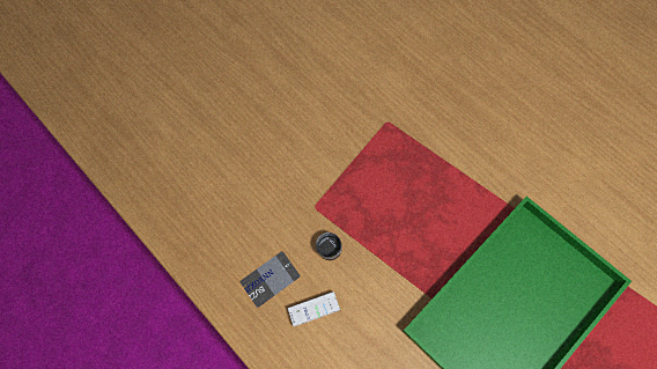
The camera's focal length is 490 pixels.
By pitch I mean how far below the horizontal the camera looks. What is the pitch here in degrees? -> 69 degrees
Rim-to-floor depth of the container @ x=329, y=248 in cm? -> 2.2 cm
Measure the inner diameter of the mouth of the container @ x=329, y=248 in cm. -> 3.9 cm
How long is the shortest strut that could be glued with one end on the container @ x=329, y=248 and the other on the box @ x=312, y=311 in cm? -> 5.3 cm
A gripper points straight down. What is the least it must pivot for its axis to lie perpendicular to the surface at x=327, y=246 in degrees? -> 0 degrees
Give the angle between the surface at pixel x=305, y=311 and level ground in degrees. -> 0 degrees
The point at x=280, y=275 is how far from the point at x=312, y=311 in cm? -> 8.4 cm
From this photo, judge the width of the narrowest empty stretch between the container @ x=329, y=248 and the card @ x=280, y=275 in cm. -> 4.5 cm
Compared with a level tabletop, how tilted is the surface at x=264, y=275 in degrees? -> 0 degrees
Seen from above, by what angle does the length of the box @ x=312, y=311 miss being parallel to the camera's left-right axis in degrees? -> 19 degrees
